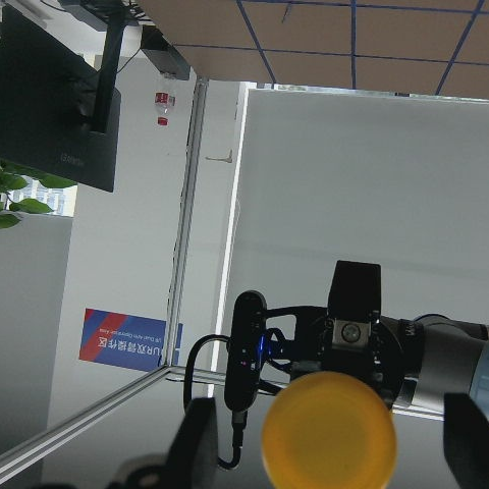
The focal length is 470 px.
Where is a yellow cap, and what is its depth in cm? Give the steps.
Location: (328, 433)
Edge pixels: (263, 430), (393, 430)
Size in pixels = 393 - 263 = 130 px
Physical size ≈ 5.7 cm
Distance = focal length · physical size / size in pixels = 470 · 5.7 / 130 = 20.6 cm
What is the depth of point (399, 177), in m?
2.51
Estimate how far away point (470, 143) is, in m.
2.46
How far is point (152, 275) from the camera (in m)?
2.65
